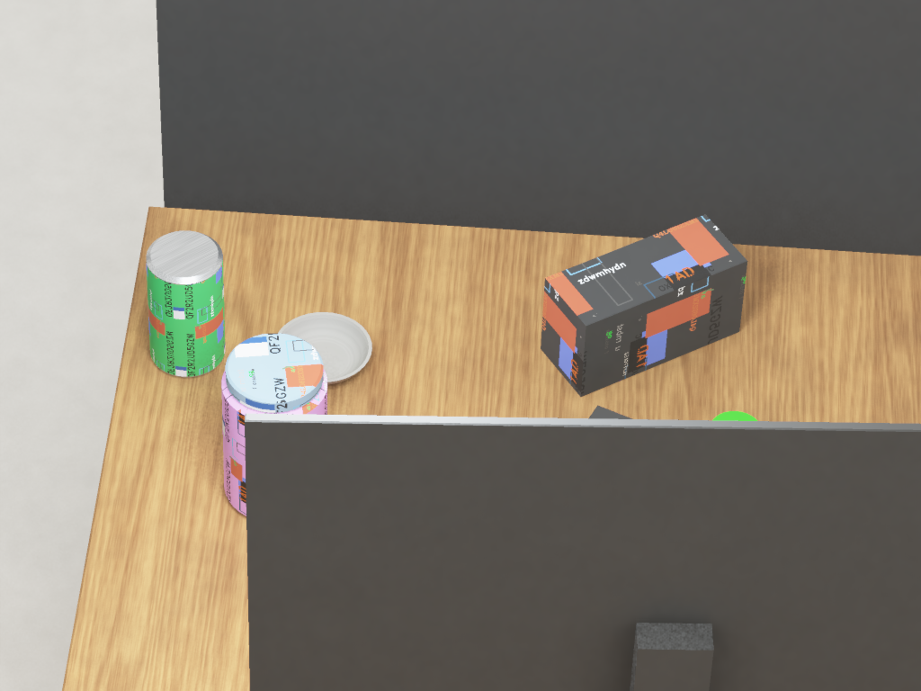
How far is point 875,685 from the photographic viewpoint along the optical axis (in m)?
2.739

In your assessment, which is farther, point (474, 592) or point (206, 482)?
point (206, 482)

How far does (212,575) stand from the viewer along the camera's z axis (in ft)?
10.084

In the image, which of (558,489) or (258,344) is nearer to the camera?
(558,489)

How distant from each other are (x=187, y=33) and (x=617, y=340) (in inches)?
21.45

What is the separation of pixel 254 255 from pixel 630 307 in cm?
37.2

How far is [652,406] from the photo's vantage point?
322.5 cm

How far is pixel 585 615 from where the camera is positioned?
2.680 metres

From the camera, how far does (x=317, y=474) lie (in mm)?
2571

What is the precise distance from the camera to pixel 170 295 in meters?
3.158

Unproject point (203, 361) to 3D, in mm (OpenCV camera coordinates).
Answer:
(-224, 14, 3219)

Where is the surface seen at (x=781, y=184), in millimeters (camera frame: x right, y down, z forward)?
(307, -154, 3540)

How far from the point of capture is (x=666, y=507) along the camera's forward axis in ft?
8.520

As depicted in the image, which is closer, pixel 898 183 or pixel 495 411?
pixel 495 411

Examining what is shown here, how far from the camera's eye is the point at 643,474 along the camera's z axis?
2.573 metres

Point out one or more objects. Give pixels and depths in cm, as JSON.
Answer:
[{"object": "can", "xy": [185, 303], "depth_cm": 316.3}]

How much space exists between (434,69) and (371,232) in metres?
0.191

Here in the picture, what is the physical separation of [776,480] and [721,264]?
666 millimetres
